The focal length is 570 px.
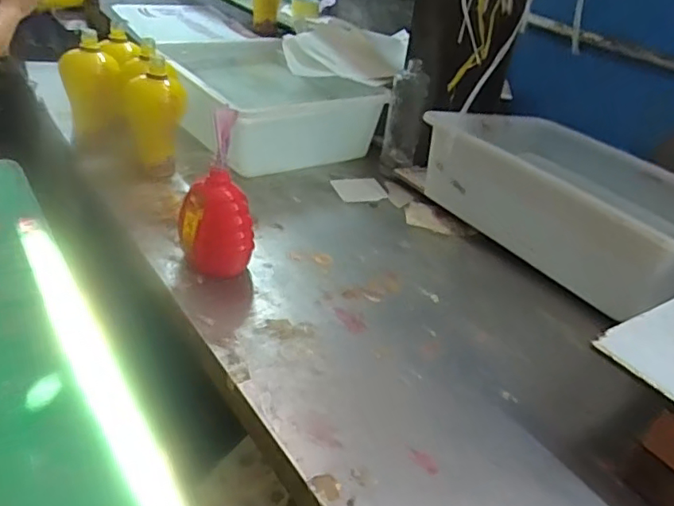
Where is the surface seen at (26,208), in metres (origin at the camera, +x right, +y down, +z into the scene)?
(-0.354, -0.050, 0.650)

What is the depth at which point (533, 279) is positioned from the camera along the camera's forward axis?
91.6 centimetres

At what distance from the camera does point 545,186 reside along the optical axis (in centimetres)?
84.4

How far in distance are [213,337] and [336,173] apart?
57.9 centimetres

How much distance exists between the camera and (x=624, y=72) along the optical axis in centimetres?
122.0

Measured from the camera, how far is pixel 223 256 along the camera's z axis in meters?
0.81

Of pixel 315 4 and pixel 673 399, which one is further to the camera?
pixel 315 4

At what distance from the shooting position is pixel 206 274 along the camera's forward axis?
82.0cm

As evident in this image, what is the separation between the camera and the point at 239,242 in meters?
0.81

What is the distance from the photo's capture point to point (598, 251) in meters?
0.81

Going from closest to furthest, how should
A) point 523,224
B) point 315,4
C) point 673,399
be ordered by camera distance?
point 673,399 → point 523,224 → point 315,4

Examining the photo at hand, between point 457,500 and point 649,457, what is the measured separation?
205mm

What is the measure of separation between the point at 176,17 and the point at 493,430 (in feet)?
4.90

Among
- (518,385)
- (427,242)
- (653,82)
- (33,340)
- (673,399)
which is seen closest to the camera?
(33,340)

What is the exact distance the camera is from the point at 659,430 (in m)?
0.57

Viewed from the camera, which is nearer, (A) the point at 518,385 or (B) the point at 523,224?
(A) the point at 518,385

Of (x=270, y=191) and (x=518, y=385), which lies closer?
(x=518, y=385)

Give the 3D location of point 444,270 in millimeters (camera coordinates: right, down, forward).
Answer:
(178, 29, 940)

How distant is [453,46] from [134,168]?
24.66 inches

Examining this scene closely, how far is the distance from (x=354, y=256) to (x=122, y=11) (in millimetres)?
1205

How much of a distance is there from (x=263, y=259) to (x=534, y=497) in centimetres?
50.9

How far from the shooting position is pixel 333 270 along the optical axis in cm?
89.0

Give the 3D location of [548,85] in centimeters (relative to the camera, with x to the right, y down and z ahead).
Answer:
(51.9, -41.2, 140.3)
